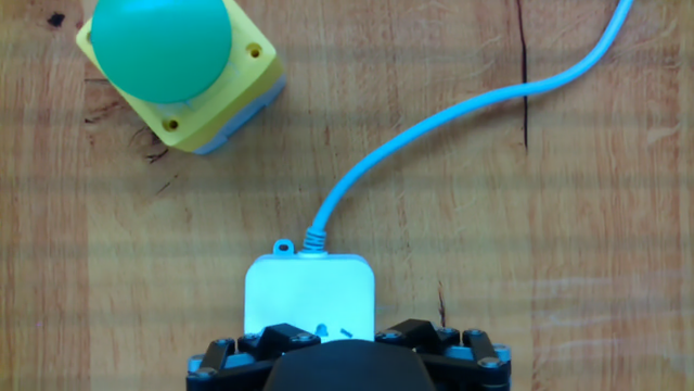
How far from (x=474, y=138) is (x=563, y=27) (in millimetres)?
92

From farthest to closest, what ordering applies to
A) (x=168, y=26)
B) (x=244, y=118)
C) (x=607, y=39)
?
(x=607, y=39) > (x=244, y=118) > (x=168, y=26)

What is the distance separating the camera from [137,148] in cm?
29.8

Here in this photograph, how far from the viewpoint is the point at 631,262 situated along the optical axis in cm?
32.0

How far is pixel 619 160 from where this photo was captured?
319 mm

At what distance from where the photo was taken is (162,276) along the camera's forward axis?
0.981 feet

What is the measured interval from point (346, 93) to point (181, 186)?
116 millimetres

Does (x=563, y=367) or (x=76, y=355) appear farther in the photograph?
(x=563, y=367)

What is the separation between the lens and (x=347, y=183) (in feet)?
0.944

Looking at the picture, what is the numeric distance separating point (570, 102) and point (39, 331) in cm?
35.8

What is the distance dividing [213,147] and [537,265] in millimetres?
216

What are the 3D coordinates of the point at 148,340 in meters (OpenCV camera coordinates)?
(-0.124, 0.084, 0.299)

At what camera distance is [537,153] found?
1.035 ft

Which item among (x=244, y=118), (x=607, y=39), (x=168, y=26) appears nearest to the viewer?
(x=168, y=26)

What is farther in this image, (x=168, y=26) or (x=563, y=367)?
(x=563, y=367)

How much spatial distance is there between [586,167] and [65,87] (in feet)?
1.073

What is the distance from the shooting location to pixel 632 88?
1.048ft

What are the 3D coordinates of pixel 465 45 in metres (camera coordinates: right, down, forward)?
(0.072, -0.100, 0.311)

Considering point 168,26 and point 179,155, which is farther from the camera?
point 179,155

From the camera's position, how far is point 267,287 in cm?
27.3

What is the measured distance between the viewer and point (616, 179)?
319 millimetres

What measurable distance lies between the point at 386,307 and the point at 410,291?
1.8 centimetres

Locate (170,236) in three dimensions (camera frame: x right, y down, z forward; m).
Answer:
(-0.110, 0.020, 0.299)
